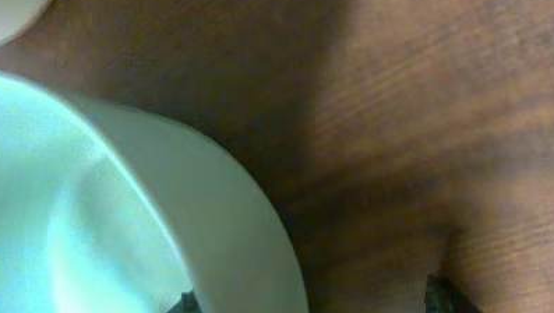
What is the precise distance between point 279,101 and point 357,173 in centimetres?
2.7

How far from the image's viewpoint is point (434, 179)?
3.75 inches

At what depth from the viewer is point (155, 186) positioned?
7.6 cm

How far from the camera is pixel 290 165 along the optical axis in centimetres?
11.3

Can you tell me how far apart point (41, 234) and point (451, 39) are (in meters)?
0.131

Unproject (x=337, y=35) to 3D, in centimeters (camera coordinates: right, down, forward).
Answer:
(1.4, -2.8, 10.3)

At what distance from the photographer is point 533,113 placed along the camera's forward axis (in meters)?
0.084

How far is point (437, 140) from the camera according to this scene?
94 millimetres

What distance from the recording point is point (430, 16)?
3.62 inches

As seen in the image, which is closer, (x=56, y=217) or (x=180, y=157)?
(x=180, y=157)

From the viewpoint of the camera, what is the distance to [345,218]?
0.352 ft

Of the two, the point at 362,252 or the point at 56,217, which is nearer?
the point at 362,252

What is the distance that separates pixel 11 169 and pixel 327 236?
0.087 metres

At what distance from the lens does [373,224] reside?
0.104 metres

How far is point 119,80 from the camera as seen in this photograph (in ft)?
0.460

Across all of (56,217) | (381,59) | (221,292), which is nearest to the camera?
(221,292)

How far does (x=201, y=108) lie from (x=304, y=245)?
46 mm

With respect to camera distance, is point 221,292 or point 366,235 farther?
point 366,235

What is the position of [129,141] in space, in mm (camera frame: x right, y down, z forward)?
(-26, -3, 82)

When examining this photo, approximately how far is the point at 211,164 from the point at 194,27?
0.151 feet

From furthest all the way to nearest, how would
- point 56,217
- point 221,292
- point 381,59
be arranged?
point 56,217
point 381,59
point 221,292

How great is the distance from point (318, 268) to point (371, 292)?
0.014 meters

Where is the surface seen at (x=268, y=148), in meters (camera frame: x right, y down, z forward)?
(-0.002, -0.002, 0.116)
